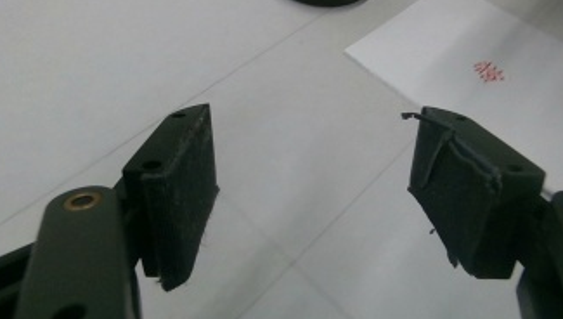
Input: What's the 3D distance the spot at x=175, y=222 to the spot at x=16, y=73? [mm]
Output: 170 millimetres
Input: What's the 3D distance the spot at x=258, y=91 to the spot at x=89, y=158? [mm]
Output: 85 millimetres
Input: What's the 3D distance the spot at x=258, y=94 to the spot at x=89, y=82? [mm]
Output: 86 millimetres
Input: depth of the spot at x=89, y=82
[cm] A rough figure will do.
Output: 19 centimetres
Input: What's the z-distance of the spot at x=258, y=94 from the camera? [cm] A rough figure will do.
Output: 19 centimetres
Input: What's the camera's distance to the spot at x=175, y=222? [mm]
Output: 77 millimetres
